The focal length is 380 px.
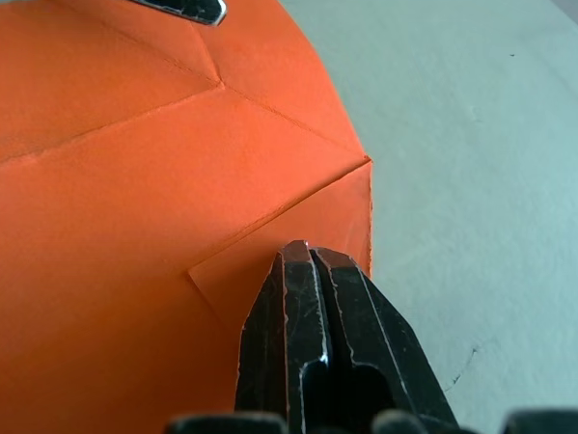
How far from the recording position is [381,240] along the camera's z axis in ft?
0.40

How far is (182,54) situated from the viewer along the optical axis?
0.12m

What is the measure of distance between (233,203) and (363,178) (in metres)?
0.04

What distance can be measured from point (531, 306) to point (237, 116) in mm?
112

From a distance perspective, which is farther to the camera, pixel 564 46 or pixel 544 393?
pixel 564 46

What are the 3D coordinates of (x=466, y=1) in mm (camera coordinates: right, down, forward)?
(91, -110, 189)

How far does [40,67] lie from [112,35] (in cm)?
2.4

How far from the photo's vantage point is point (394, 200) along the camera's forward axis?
0.13 metres

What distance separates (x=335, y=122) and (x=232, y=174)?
42 millimetres

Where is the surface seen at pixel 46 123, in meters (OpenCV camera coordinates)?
(-0.066, -0.025, 0.100)

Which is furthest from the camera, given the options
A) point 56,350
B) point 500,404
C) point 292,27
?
point 292,27

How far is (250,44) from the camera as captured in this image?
5.16 inches

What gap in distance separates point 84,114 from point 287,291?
0.258ft

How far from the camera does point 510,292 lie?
0.12m

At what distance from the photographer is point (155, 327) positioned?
89 millimetres

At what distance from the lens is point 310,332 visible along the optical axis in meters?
0.06

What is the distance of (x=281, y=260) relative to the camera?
83mm

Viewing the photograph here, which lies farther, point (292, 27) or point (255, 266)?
point (292, 27)

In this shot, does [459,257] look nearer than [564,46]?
Yes

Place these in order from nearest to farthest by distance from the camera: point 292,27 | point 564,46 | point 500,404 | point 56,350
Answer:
point 56,350 < point 500,404 < point 292,27 < point 564,46

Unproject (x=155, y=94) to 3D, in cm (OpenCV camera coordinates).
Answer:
(-4.0, -3.7, 11.2)

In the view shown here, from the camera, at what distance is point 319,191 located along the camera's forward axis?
11.6 centimetres

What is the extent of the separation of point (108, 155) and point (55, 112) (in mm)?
20
